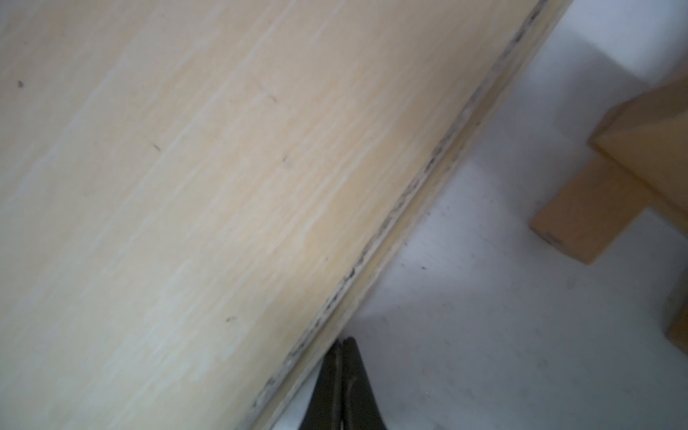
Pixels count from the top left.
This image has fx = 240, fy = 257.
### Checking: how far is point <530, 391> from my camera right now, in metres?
0.099 m

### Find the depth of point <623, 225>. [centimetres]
8.4 cm

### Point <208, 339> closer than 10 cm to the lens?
yes

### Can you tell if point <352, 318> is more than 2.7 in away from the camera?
yes

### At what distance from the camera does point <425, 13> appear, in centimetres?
8.1 cm

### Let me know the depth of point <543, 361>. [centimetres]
10.0 cm

